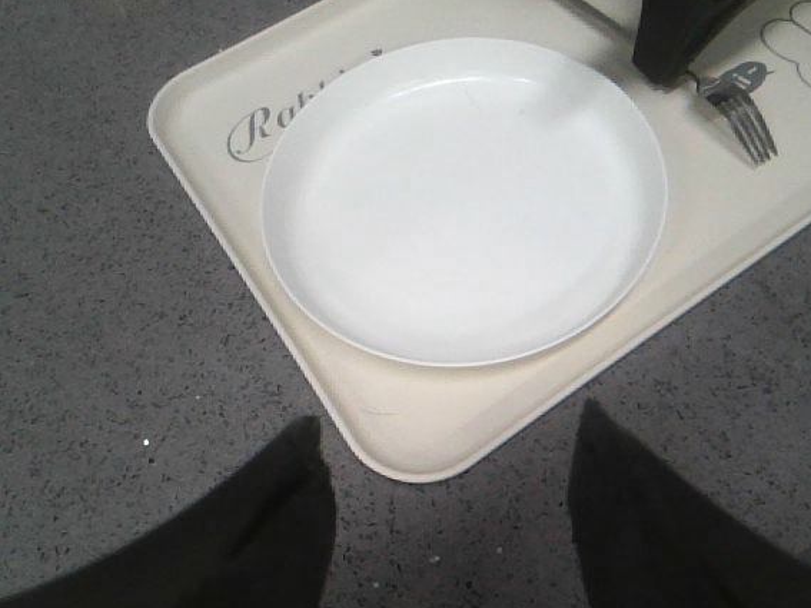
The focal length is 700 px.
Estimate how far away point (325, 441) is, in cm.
28.6
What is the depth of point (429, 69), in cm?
37.0
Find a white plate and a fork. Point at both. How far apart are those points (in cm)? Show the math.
White plate: pixel (464, 195), depth ~ 33.9 cm
Fork: pixel (724, 95), depth ~ 33.9 cm
Gap in the image plane ~ 13.3 cm
Depth gap = 33.9 - 33.9 = 0.0 cm
Straight-line distance = sqrt(gap in the image plane**2 + depth gap**2) = sqrt(13.3**2 + 0.0**2) = 13.3 cm
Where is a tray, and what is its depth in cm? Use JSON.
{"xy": [419, 424], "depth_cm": 28.7}
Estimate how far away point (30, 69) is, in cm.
41.6
